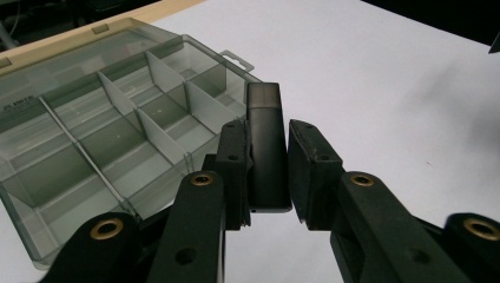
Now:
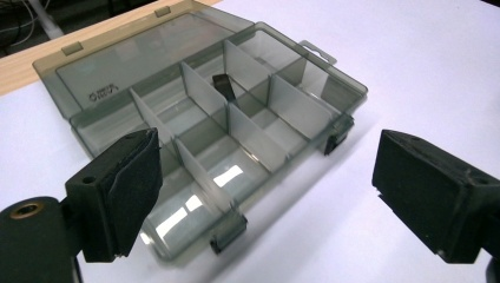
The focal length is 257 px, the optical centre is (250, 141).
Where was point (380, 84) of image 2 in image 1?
[304, 89]
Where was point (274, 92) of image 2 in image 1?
[191, 98]
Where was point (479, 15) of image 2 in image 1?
[400, 29]
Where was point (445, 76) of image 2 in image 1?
[365, 80]
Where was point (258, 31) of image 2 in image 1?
[184, 43]
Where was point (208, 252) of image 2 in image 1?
hidden
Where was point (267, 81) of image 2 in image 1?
[181, 88]
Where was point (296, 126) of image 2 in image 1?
[215, 130]
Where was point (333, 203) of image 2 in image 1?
hidden
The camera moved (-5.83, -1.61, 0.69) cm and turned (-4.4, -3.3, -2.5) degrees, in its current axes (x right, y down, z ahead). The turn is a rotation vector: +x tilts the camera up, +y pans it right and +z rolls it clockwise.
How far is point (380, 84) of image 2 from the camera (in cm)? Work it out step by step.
In image 1: (304, 89)
Lens distortion: small
Without the rotation = (304, 89) rotated by (4.4, 3.3, 2.5) degrees = (324, 70)
Parallax in x = 324 − 380 = -56 px
Pixels from centre = 324 − 250 = 74 px
Depth = (focal length × move right − pixels from centre × move ahead) ÷ parallax = (257 × (-5.83) − 74 × 0.69) ÷ (-56) = (-1498.31 − 51.06) ÷ (-56) = -1549.37 ÷ (-56) = 27.7 cm
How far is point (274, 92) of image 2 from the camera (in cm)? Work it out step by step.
In image 1: (191, 98)
Lens distortion: small
Without the rotation = (191, 98) rotated by (4.4, 3.3, 2.5) degrees = (208, 76)
Parallax in x = 208 − 274 = -66 px
Pixels from centre = 208 − 250 = -42 px
Depth = (focal length × move right − pixels from centre × move ahead) ÷ parallax = (257 × (-5.83) − (-42) × 0.69) ÷ (-66) = (-1498.31 − (-28.98)) ÷ (-66) = -1469.33 ÷ (-66) = 22.3 cm
